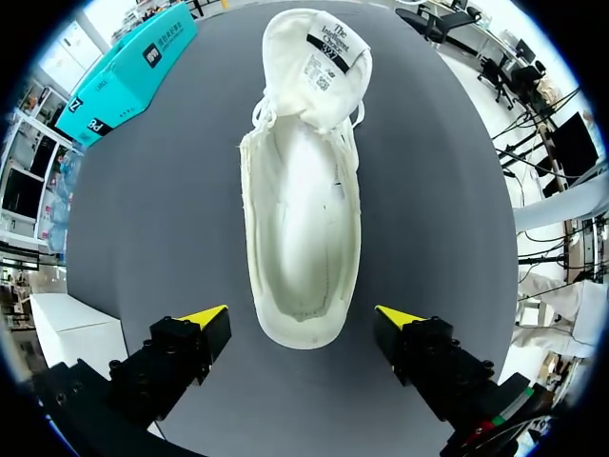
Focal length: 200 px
- Roughly how far is the spot at pixel [180, 225] from the spot at pixel [324, 108] in the actual scene? [cm] Roughly is fine.
= 21
- From the camera's point of view, is the spot at pixel [324, 108] or the spot at pixel [180, 225] farther away?
= spot at pixel [180, 225]
- Estimate how far from the lens the spot at pixel [373, 152] is. [cm] Roughly is fine.
= 22
- Which of the spot at pixel [267, 132] and the spot at pixel [331, 389] is at the greater distance from the camera?
= spot at pixel [331, 389]
- So how far away from us is the spot at pixel [461, 269] in this picture? [cm] Roughly is fine.
= 20
